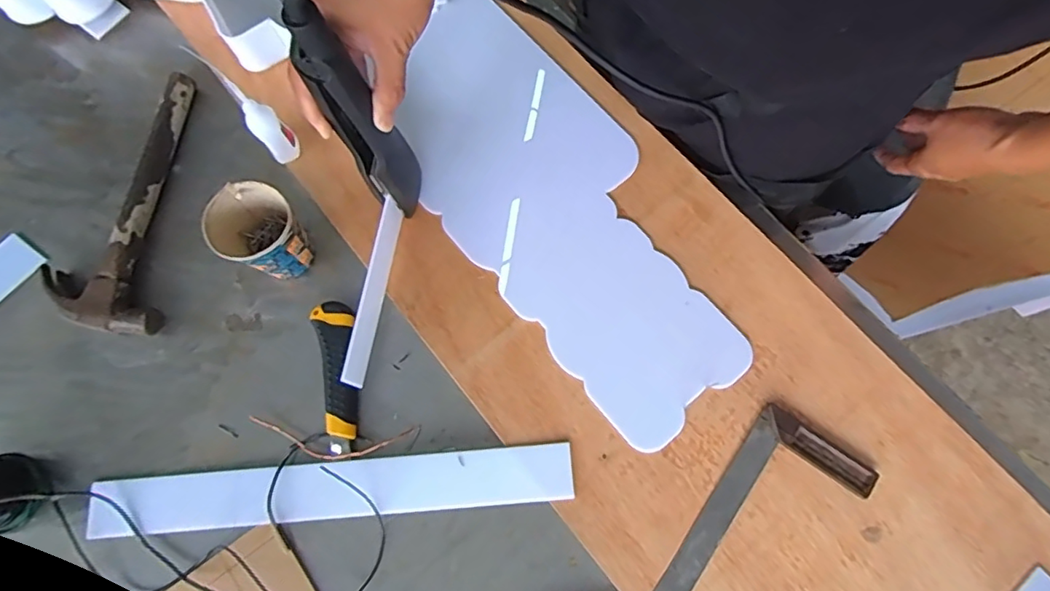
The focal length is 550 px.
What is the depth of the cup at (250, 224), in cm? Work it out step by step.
Edge pixels: (201, 234), (306, 234)
True size across the view ≈ 10.4 cm
Size in pixels = 306 - 201 = 105 px
Depth = focal length * true size / size in pixels = 550 * 10.4 / 105 = 54.5 cm
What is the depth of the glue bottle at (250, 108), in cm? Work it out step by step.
Edge pixels: (186, 46), (290, 162)
True size across the view ≈ 15.1 cm
Size in pixels = sqrt((290 - 186)^2 + (162 - 46)^2) = 156 px
Depth = focal length * true size / size in pixels = 550 * 15.1 / 156 = 53.2 cm
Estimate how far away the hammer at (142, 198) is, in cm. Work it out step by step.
Edge pixels: (173, 72), (138, 334)
True size across the view ≈ 28.4 cm
Size in pixels = sqrt((173 - 138)^2 + (334 - 72)^2) = 264 px
Depth = focal length * true size / size in pixels = 550 * 28.4 / 264 = 59.2 cm
